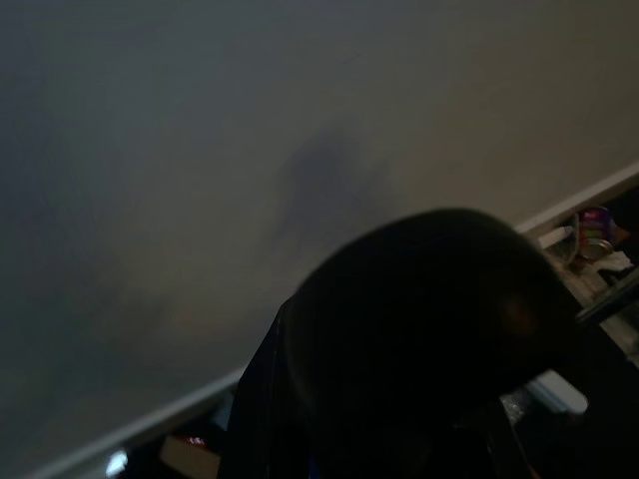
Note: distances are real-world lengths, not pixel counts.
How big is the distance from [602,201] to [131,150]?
80.9 centimetres

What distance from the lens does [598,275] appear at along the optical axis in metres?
0.72

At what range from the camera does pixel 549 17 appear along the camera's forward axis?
33.8 cm

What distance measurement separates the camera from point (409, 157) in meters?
0.40

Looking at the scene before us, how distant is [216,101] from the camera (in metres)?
0.26

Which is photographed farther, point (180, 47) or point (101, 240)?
point (101, 240)

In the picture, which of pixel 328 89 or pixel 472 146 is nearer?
pixel 328 89

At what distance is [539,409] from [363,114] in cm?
58.0

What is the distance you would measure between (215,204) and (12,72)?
15.4cm

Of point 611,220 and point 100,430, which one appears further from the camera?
point 611,220

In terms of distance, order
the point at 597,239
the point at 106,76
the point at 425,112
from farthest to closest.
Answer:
the point at 597,239
the point at 425,112
the point at 106,76

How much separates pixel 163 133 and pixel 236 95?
53 millimetres

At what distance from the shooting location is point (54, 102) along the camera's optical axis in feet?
0.72

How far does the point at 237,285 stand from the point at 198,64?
249 millimetres

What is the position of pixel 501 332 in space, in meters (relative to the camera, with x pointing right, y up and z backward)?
(0.028, -0.015, -0.065)

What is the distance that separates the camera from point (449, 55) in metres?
0.32

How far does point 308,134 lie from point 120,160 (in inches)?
5.28

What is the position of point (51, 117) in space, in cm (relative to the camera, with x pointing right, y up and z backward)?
(-15.1, 6.7, -22.4)

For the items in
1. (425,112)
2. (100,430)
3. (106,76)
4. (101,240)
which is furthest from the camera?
(100,430)

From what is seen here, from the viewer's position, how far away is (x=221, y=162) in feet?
0.98

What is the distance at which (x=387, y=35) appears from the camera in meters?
0.28

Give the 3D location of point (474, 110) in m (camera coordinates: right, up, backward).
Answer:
(0.141, 0.122, -0.385)

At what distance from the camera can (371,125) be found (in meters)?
0.34
